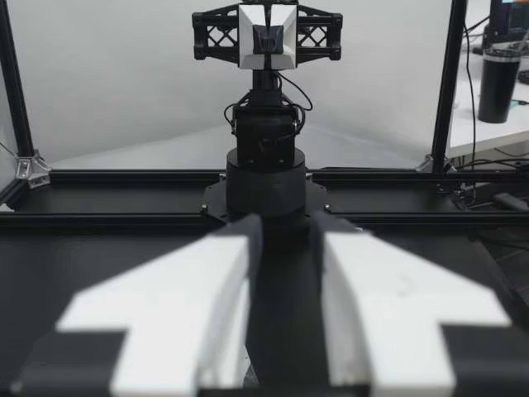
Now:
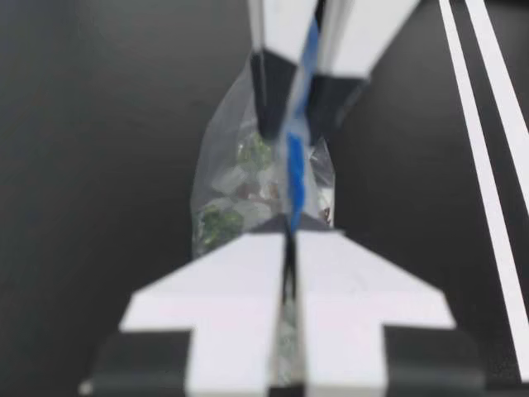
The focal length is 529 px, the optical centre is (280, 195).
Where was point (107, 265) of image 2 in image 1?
out of view
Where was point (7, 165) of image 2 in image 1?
out of view
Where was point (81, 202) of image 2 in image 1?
out of view
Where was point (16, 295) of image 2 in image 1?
out of view
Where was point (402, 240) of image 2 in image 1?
out of view
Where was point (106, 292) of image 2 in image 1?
out of view
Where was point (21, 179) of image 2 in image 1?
out of view
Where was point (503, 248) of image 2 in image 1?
out of view
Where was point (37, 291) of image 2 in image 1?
out of view
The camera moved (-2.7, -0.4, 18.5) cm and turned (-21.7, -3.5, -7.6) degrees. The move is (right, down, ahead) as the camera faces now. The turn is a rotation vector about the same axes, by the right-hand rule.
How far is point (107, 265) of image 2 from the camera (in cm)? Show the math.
Match in image 1: out of view, so can't triangulate
Depth ≈ 27.0 cm
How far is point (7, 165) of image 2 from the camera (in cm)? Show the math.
Match in image 1: out of view, so can't triangulate
Depth ≈ 30.5 cm
